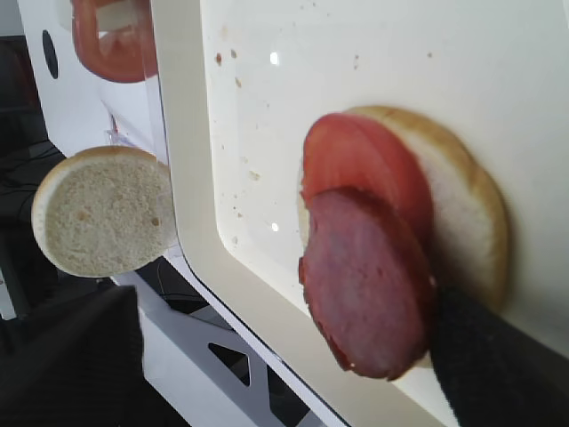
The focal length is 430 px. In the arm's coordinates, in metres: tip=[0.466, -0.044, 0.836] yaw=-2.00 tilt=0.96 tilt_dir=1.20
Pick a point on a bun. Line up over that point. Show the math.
Bun: at (468, 214)
Spot straight below the gripper: (351, 289)
Error right in the image: about 0.017 m
Error up in the image: about 0.026 m
Image right, in the arm's axes = (cos(yaw), sin(yaw)) = (cos(-2.00), sin(-2.00)) = (-0.416, -0.909)
Image up, in the arm's axes = (-sin(yaw), cos(yaw)) = (0.909, -0.416)
Move = error right * image right + error up * image up = 0.017 * (-0.416, -0.909) + 0.026 * (0.909, -0.416) = (0.017, -0.026) m
Target = tip + move = (0.466, -0.044) + (0.017, -0.026) = (0.483, -0.070) m
Length of the move = sqrt(0.017^2 + (-0.026)^2) = 0.031 m
Lined up before the move (within 0.02 m)? 0.031 >= 0.02, so no
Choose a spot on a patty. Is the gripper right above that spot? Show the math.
Patty: at (369, 284)
Spot straight below the gripper: (351, 289)
Error right in the image: about 0.005 m
Error up in the image: about 0.006 m
Image right, in the arm's axes = (cos(yaw), sin(yaw)) = (cos(-2.00), sin(-2.00)) = (-0.416, -0.909)
Image up, in the arm's axes = (-sin(yaw), cos(yaw)) = (0.909, -0.416)
Move = error right * image right + error up * image up = 0.005 * (-0.416, -0.909) + 0.006 * (0.909, -0.416) = (0.003, -0.007) m
Target = tip + move = (0.466, -0.044) + (0.003, -0.007) = (0.469, -0.051) m
Length of the move = sqrt(0.003^2 + (-0.007)^2) = 0.008 m
Lined up (within 0.02 m)? 0.008 < 0.02, so yes
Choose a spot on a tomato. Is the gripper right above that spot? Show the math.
Tomato: at (356, 164)
Spot straight below the gripper: (351, 289)
Error right in the image: about -0.015 m
Error up in the image: about 0.034 m
Image right, in the arm's axes = (cos(yaw), sin(yaw)) = (cos(-2.00), sin(-2.00)) = (-0.416, -0.909)
Image up, in the arm's axes = (-sin(yaw), cos(yaw)) = (0.909, -0.416)
Move = error right * image right + error up * image up = -0.015 * (-0.416, -0.909) + 0.034 * (0.909, -0.416) = (0.037, -0.001) m
Target = tip + move = (0.466, -0.044) + (0.037, -0.001) = (0.503, -0.045) m
Length of the move = sqrt(0.037^2 + (-0.001)^2) = 0.037 m
Lined up (within 0.02 m)? 0.037 >= 0.02, so no
